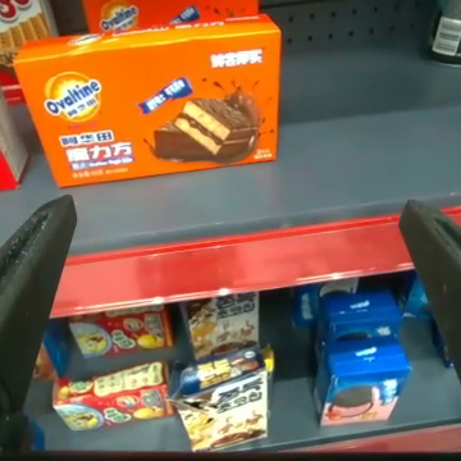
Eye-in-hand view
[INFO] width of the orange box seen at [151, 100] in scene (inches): 4.0
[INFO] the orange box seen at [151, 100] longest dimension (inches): 6.7
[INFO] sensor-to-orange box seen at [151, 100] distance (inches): 11.3
